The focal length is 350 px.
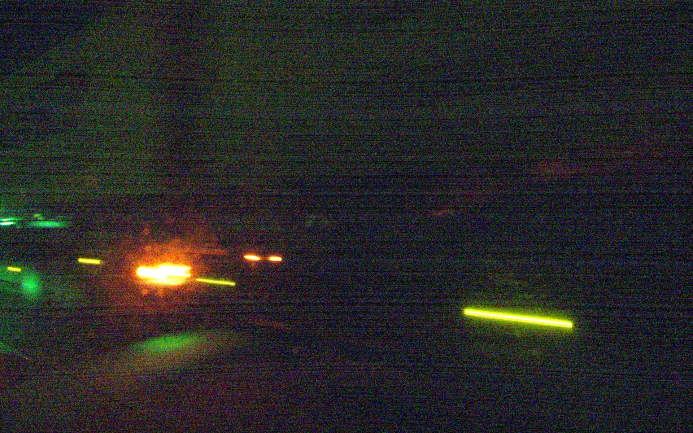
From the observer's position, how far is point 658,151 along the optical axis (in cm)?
155

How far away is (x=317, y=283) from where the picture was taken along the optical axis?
314 cm

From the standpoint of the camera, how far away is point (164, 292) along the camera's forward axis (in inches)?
172

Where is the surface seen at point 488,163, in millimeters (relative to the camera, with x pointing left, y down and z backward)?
(-773, -310, -1939)

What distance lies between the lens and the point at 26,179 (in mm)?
5868

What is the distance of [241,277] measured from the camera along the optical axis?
4343 millimetres

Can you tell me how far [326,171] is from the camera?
8.45 ft

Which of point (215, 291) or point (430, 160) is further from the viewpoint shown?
point (215, 291)

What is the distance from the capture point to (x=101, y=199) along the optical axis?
4501mm

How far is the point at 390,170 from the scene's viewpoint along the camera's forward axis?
2.22 meters

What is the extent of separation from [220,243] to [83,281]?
119 inches

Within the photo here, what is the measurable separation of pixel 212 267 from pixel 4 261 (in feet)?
17.7

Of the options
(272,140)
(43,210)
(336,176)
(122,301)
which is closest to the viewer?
(336,176)

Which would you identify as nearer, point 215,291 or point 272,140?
point 272,140

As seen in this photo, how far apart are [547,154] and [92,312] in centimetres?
556

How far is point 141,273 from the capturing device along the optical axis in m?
4.20

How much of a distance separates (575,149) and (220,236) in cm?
270

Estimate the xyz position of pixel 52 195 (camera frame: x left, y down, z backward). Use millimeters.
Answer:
(4378, -394, -5274)

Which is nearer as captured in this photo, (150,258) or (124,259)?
(150,258)

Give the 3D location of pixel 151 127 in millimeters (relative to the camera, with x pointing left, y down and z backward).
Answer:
(2150, -1011, -3886)

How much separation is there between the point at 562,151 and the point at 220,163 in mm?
2798

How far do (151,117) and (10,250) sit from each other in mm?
6616

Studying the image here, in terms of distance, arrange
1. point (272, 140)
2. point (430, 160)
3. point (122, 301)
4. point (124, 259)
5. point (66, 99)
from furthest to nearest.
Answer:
point (66, 99) → point (124, 259) → point (122, 301) → point (272, 140) → point (430, 160)
